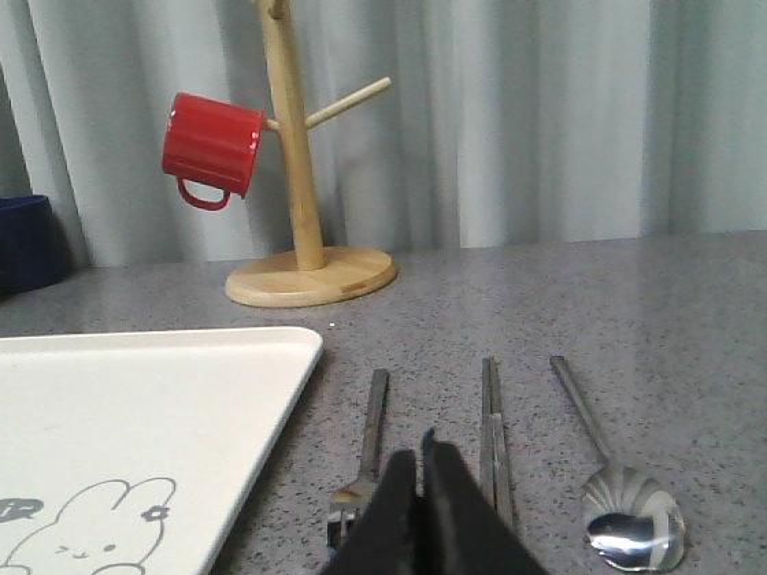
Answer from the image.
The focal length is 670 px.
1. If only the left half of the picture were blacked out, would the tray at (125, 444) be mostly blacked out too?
yes
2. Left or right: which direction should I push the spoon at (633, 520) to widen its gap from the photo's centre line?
right
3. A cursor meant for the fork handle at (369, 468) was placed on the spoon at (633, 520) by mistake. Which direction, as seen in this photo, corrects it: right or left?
left
